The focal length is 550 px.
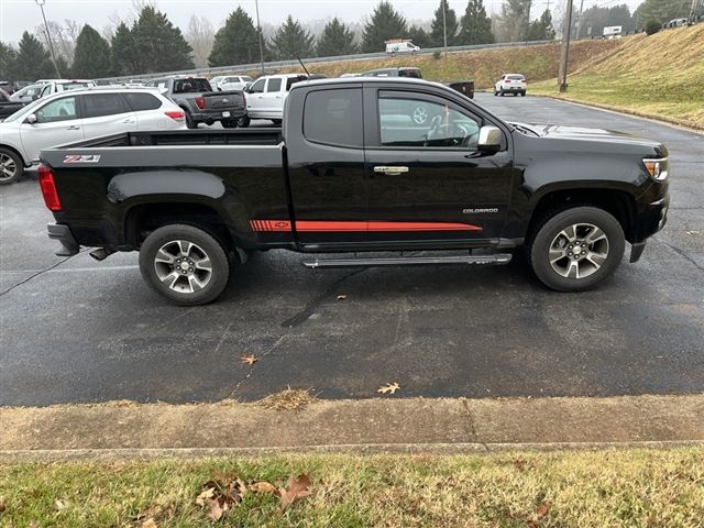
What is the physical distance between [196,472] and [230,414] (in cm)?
68

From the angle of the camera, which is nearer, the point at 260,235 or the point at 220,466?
the point at 220,466

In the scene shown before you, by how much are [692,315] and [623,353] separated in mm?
1014

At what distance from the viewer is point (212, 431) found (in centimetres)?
336

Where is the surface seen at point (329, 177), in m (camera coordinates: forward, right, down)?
(4.79, -0.20, -0.75)

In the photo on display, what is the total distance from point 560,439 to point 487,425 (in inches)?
16.1

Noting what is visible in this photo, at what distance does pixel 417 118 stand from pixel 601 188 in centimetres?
173

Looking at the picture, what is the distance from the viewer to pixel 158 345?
4523 millimetres

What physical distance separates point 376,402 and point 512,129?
2.70 metres

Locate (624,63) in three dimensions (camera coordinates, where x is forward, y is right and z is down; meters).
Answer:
(44.38, 21.83, -16.10)

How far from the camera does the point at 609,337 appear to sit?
14.2 ft

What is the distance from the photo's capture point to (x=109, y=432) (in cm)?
340

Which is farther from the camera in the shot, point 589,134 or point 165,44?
point 165,44

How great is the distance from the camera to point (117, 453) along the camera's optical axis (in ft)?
10.2

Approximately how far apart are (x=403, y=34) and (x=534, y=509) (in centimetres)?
7973

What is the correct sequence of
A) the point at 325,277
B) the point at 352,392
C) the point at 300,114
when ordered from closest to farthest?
the point at 352,392
the point at 300,114
the point at 325,277

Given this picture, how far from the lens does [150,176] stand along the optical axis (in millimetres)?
4754

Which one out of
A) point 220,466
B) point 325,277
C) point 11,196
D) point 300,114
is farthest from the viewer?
point 11,196

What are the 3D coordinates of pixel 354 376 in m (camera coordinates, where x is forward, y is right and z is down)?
(3.93, 0.02, 0.80)

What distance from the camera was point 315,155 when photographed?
4758mm

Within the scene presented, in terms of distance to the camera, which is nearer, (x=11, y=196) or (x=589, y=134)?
(x=589, y=134)

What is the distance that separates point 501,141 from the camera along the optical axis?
4.73 metres

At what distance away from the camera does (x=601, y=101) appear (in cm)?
2600
